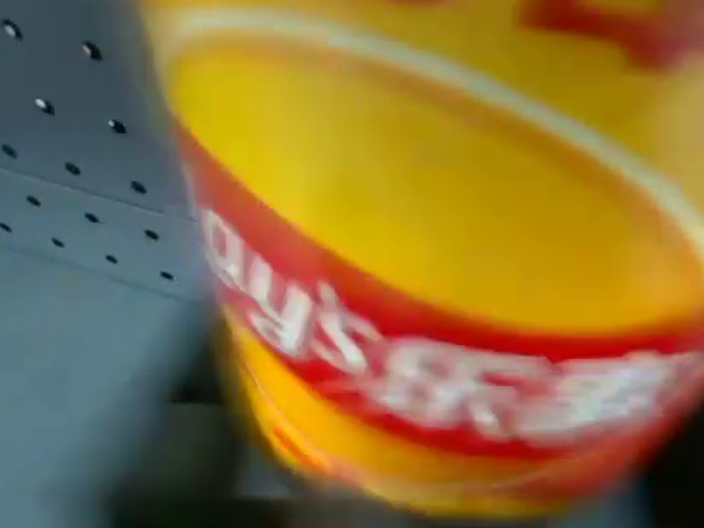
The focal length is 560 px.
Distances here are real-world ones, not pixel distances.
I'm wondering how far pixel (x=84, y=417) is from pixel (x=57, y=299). 59 millimetres
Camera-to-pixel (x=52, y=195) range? 231 millimetres
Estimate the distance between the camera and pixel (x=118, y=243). 239 millimetres
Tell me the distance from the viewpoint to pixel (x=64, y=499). 198 millimetres
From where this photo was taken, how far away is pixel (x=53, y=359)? 231 millimetres
